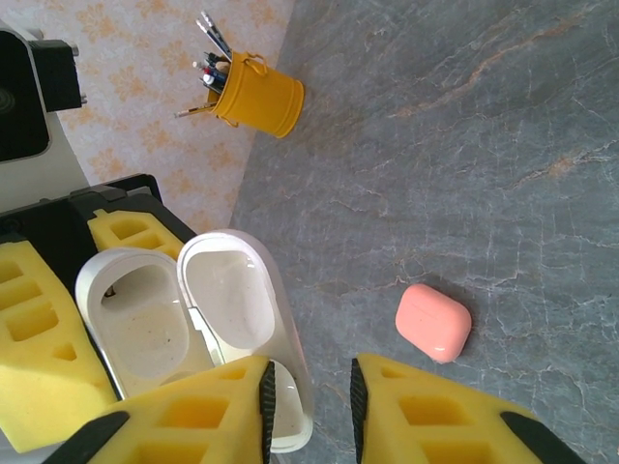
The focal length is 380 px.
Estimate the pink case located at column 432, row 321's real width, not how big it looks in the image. 0.056 meters
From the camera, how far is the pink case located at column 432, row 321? 0.269 meters
